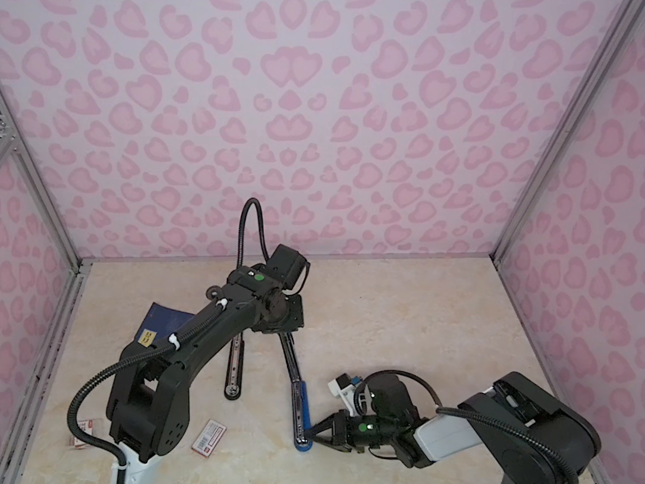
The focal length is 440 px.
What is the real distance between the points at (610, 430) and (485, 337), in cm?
29.7
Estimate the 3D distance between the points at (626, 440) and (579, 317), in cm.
26.3
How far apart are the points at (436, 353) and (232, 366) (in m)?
0.476
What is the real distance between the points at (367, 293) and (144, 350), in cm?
74.0
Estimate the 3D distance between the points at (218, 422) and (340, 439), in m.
0.257
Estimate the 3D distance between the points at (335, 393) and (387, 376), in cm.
12.5
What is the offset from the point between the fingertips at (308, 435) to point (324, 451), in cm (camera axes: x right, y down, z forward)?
3.1, 2.6, -1.4
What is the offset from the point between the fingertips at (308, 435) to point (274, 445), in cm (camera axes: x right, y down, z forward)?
-6.8, 1.9, -0.6
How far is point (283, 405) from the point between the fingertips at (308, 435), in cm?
8.9
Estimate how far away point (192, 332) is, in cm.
58.4
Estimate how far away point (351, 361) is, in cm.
101.7
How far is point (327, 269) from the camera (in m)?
1.210
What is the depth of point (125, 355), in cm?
54.8
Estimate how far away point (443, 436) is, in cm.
65.6
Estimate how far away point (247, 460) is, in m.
0.881
